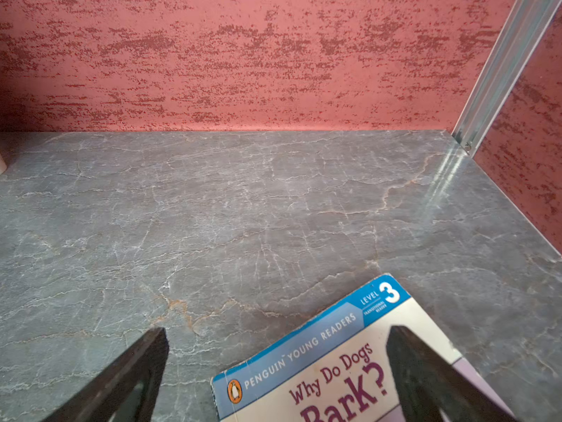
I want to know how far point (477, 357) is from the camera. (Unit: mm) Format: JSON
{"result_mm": 175}
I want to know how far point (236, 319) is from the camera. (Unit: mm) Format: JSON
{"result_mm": 194}
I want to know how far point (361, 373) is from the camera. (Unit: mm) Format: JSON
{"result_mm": 156}
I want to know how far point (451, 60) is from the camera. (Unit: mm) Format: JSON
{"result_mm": 362}
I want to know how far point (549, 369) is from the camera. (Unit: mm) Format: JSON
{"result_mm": 170}
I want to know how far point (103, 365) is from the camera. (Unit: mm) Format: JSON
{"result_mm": 172}
